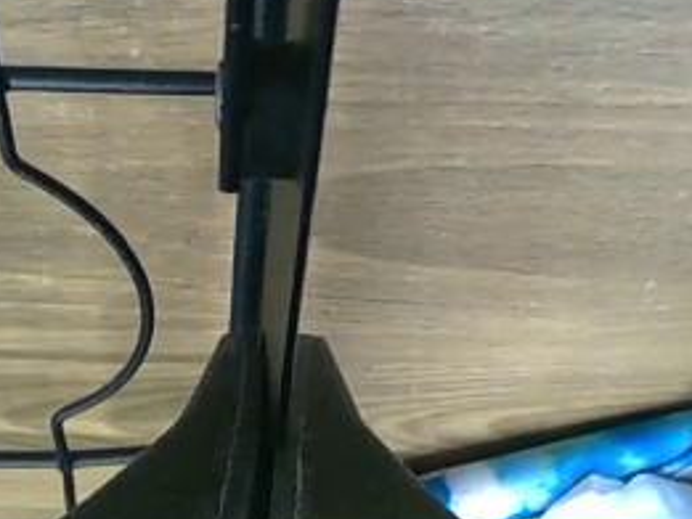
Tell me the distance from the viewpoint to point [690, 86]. 16.3 centimetres.
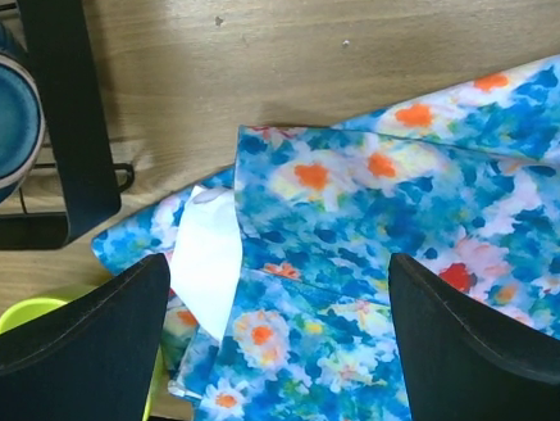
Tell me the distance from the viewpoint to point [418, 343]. 11.0 centimetres.
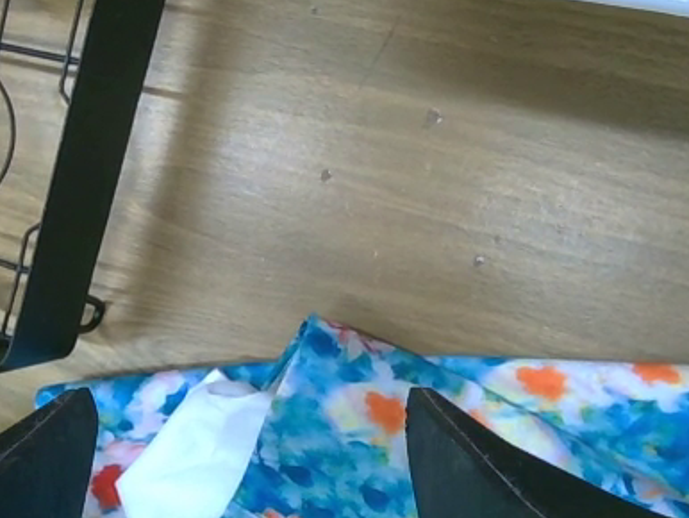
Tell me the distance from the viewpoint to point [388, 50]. 29.2 centimetres.
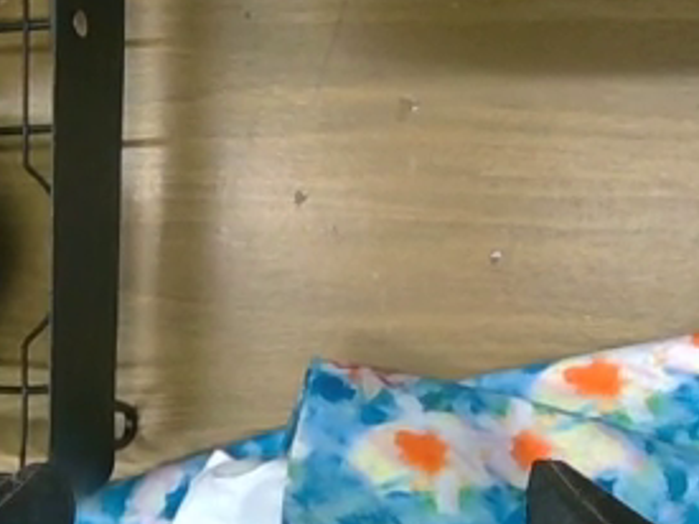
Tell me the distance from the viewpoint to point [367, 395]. 31.7 centimetres.
